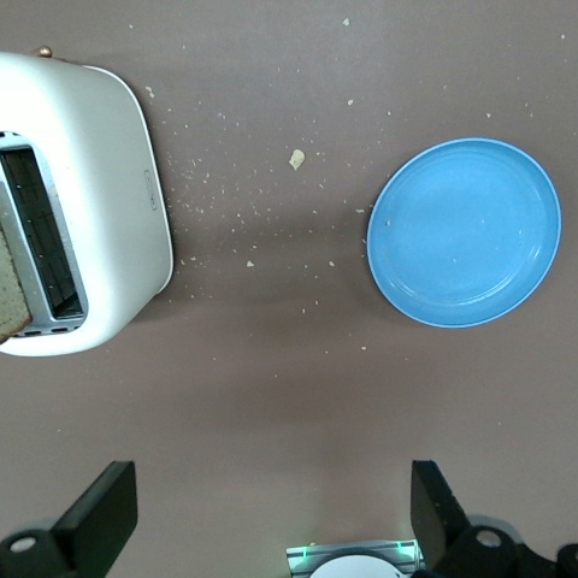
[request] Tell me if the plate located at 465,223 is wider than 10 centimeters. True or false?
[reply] true
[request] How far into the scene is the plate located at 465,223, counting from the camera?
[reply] approximately 49 centimeters
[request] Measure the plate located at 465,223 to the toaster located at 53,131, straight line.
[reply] approximately 38 centimeters
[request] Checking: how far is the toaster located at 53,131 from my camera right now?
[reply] approximately 31 centimeters
